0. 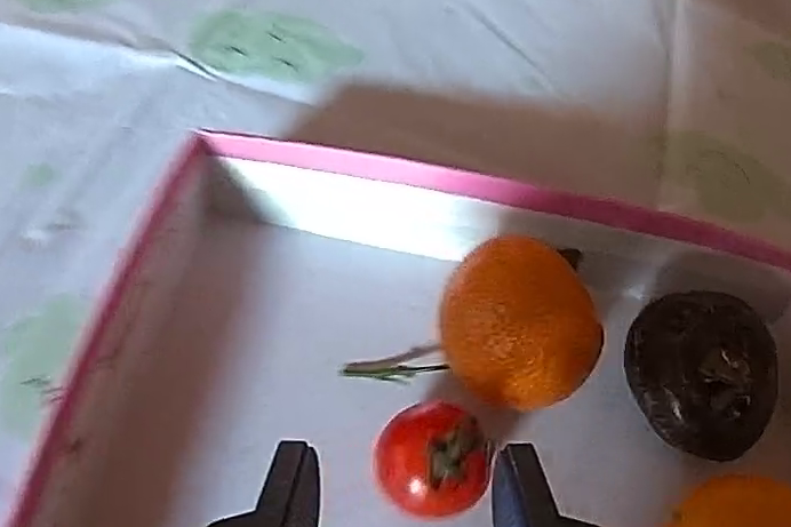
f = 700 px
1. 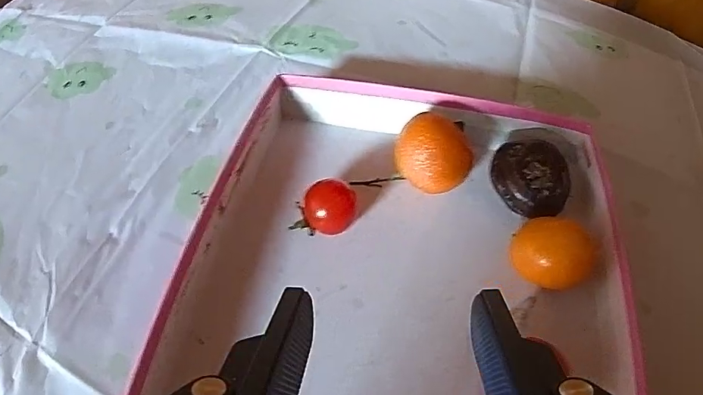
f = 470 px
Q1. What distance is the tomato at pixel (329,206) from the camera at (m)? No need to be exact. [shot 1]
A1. Its depth is about 0.21 meters.

